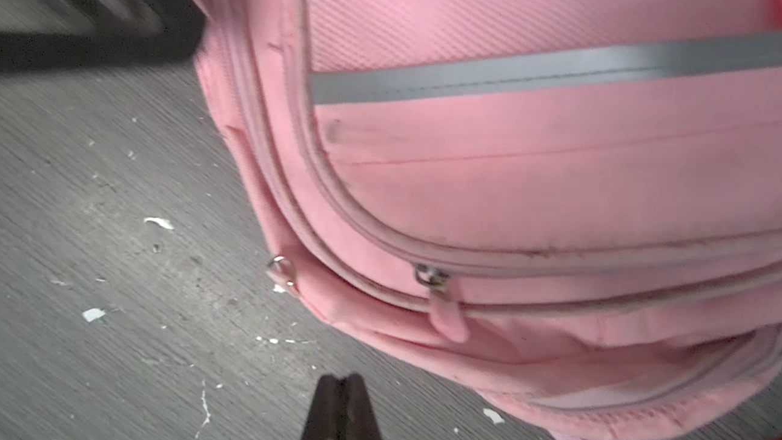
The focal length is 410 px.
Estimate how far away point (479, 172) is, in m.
0.129
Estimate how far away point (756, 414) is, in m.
0.227
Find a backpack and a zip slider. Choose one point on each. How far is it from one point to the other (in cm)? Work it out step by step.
Backpack: at (574, 60), depth: about 12.0 cm
Zip slider: at (445, 311), depth: about 13.8 cm
Gap in the image plane: about 8.2 cm
Depth gap = 13.8 - 12.0 = 1.8 cm
Total distance = sqrt(gap in the image plane^2 + depth gap^2) = sqrt(8.2^2 + 1.8^2) = 8.4 cm
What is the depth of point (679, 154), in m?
0.121
